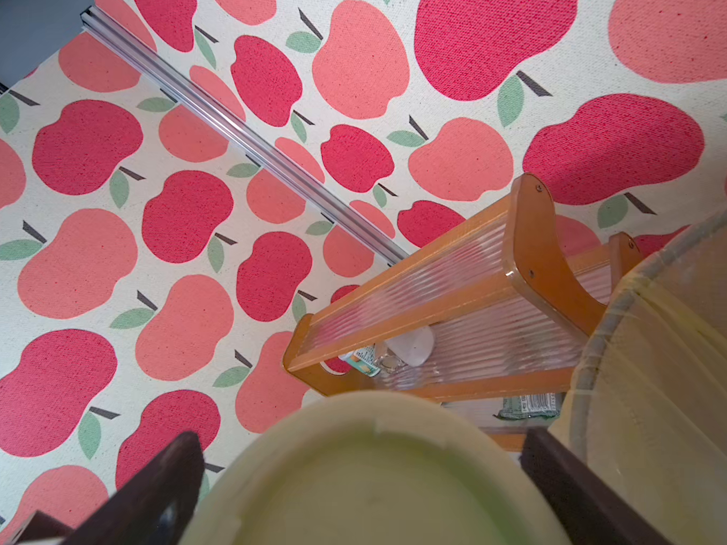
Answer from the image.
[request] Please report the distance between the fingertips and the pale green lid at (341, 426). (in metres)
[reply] approx. 0.026m
